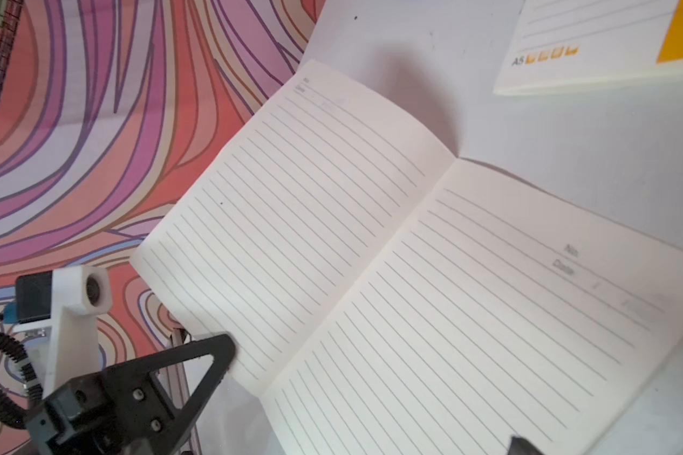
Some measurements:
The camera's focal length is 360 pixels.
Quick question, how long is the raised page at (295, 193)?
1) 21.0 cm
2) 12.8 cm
1
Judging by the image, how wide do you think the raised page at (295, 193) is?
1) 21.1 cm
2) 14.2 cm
2
